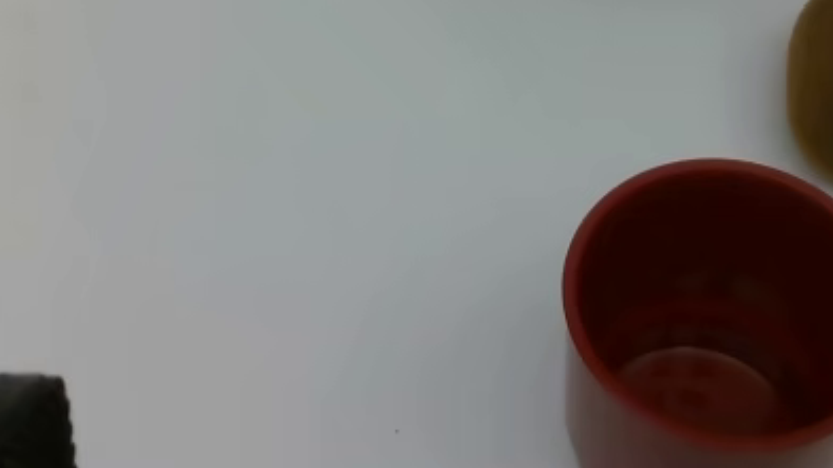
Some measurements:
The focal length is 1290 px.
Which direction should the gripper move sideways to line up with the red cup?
right
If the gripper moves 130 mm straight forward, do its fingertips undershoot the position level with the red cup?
yes
